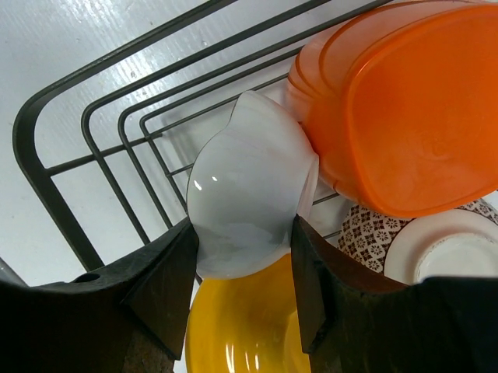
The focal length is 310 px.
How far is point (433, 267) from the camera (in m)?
0.165
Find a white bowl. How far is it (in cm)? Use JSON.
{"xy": [254, 174], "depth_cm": 12.9}
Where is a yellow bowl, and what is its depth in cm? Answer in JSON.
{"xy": [243, 329], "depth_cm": 15.8}
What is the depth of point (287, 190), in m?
0.134
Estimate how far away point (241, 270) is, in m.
0.143
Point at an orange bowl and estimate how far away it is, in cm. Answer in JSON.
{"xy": [405, 131], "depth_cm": 12.7}
